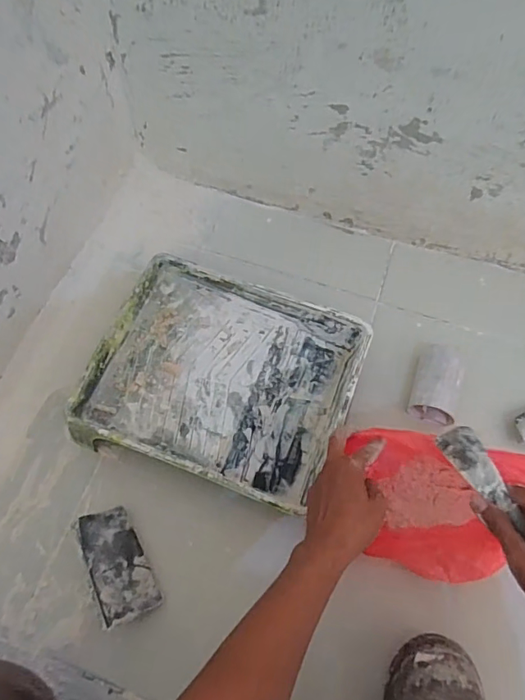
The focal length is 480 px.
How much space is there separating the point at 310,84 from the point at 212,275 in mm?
292

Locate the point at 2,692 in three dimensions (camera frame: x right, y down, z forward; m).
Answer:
(-0.146, 0.192, 0.271)

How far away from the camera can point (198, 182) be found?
85.8 centimetres

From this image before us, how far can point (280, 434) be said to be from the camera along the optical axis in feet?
2.222

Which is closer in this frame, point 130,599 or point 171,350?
point 130,599

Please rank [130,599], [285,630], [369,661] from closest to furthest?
1. [285,630]
2. [130,599]
3. [369,661]

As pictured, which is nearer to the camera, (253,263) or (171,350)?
(171,350)

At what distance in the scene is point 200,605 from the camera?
0.597 metres

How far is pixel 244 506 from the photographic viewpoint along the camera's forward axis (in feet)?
2.081

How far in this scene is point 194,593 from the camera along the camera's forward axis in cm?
60.2

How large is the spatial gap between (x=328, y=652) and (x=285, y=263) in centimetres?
59.5

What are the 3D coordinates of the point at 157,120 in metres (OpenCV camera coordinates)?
(-0.171, -0.375, 0.790)

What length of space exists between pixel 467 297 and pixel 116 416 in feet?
1.882

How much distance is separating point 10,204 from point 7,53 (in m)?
0.169

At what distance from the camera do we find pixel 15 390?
27.07 inches

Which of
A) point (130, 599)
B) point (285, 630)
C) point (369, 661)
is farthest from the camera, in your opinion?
point (369, 661)

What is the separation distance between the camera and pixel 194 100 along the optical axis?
2.394ft

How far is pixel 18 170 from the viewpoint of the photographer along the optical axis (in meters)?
0.616

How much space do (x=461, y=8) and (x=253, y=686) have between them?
663mm

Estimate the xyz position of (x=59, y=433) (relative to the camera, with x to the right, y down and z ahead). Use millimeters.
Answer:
(-284, 116, 675)

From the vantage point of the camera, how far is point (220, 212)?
84.5 centimetres

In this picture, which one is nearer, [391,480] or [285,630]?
[285,630]

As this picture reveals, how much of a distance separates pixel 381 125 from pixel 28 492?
0.693 metres
